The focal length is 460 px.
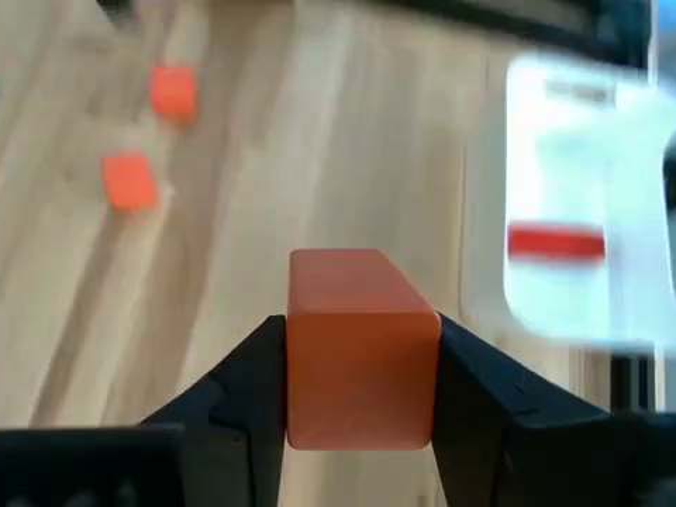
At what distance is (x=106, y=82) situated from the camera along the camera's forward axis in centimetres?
36.3

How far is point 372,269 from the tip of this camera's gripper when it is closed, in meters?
0.02

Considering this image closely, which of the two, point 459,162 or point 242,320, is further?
point 459,162

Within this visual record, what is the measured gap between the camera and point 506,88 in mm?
328

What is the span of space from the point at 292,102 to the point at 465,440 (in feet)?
1.17

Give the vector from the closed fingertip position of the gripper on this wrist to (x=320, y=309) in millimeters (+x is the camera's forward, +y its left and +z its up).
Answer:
(-21, 7, 8)

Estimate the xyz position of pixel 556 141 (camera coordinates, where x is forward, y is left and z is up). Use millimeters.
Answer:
(423, -197, 101)

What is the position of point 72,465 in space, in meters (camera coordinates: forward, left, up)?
(0.034, 0.021, -0.017)

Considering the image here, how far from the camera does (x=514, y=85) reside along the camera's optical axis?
1.090ft

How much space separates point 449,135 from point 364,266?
0.31 m

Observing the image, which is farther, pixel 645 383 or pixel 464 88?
pixel 464 88

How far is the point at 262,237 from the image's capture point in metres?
0.35

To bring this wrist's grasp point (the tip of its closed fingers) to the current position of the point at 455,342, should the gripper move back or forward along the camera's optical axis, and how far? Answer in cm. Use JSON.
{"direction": "back", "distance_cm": 2.1}

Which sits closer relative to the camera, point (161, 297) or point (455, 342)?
point (455, 342)

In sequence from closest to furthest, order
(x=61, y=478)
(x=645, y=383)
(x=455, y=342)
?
1. (x=61, y=478)
2. (x=455, y=342)
3. (x=645, y=383)

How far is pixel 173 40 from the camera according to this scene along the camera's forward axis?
15.13 inches

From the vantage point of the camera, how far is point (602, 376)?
1.229 ft

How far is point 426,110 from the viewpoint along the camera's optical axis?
0.41 metres

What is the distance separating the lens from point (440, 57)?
42.8cm

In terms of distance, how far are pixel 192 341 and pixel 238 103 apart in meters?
0.20

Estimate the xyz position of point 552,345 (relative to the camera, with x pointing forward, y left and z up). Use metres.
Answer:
(0.375, -0.171, -0.074)

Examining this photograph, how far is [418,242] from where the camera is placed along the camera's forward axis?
373 mm

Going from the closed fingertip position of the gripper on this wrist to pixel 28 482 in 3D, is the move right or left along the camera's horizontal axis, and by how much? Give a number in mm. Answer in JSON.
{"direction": "left", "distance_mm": 28}

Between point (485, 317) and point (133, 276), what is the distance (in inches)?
10.29

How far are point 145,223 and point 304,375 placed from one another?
289 millimetres

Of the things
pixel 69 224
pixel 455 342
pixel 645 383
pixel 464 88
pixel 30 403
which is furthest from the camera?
pixel 464 88

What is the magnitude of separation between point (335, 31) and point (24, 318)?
0.35 metres
